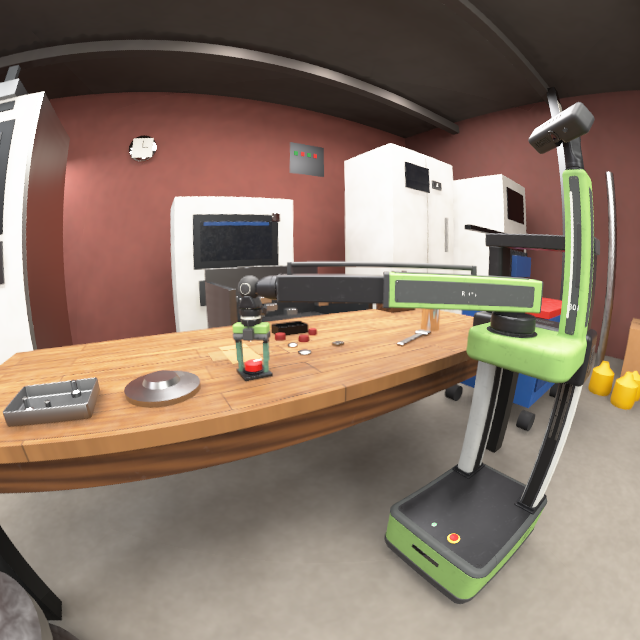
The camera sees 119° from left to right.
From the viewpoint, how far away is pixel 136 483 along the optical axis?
1.38 meters

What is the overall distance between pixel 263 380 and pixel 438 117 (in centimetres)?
579.2

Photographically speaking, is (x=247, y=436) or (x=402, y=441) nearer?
(x=247, y=436)

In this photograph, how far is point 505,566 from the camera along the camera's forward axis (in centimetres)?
83.7

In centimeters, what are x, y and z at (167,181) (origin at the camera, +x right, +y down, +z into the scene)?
(-230.7, -209.5, 396.3)

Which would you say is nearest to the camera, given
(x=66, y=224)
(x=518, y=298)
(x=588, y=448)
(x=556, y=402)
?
(x=518, y=298)

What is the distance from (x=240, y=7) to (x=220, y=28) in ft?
1.47

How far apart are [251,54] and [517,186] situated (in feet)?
13.25

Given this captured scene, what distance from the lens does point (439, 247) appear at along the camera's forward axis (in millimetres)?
4035

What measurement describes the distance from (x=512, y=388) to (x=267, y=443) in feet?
4.99

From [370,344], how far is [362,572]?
3.231 feet

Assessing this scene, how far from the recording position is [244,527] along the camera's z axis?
1.19 meters

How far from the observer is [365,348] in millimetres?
1257

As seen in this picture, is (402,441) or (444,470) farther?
(402,441)

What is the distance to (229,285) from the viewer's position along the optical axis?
2462 millimetres

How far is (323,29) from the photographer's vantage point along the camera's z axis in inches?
98.90

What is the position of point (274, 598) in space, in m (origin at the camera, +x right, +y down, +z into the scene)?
(-0.171, 1.047, 0.820)

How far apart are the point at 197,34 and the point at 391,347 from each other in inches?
160.17

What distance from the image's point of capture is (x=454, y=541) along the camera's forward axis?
80.7 cm

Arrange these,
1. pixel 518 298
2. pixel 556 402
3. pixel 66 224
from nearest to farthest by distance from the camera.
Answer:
pixel 518 298 < pixel 556 402 < pixel 66 224

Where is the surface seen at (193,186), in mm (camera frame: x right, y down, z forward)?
(-1949, -2057, 4187)

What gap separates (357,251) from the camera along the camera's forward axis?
419.0 centimetres

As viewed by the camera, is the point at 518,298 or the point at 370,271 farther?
the point at 370,271
